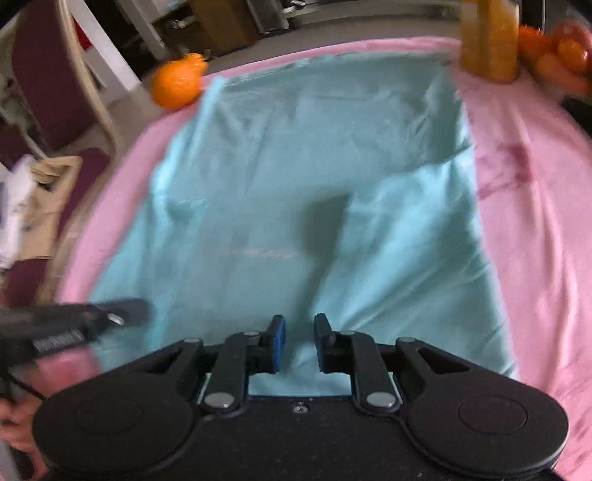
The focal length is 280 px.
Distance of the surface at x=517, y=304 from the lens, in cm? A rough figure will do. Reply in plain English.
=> The surface at x=517, y=304 sits 14 cm from the camera.
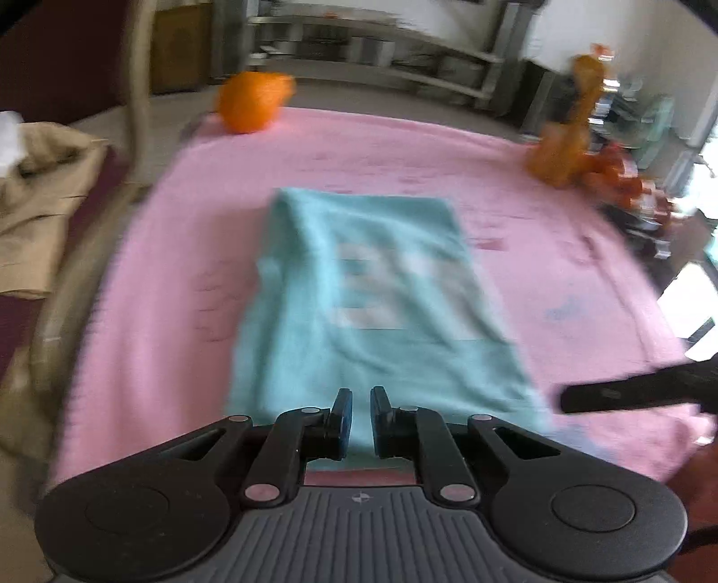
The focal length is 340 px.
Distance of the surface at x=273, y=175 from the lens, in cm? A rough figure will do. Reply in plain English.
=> The surface at x=273, y=175 sits 35 cm from the camera.
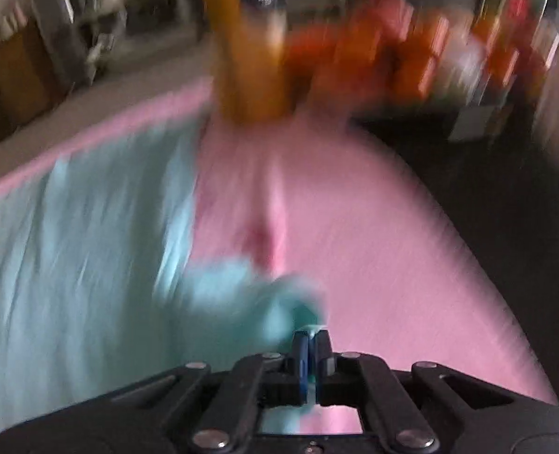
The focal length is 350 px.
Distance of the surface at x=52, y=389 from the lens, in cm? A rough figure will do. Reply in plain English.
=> The surface at x=52, y=389 sits 20 cm from the camera.
